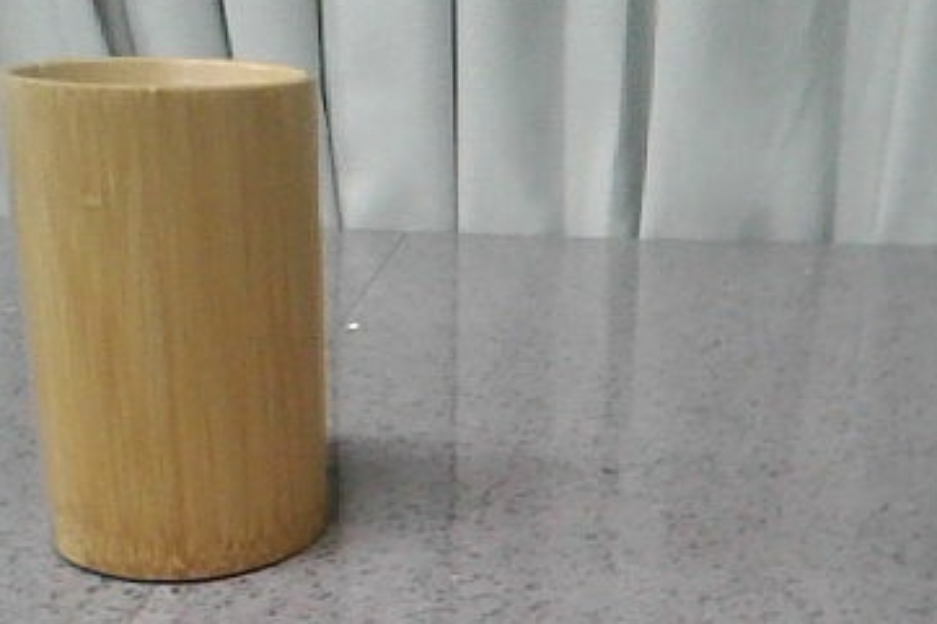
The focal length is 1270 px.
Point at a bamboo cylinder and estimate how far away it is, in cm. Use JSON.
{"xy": [164, 174], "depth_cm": 30.8}
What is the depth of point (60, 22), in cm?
71.4
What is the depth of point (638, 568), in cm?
36.3
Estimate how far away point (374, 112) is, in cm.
73.9
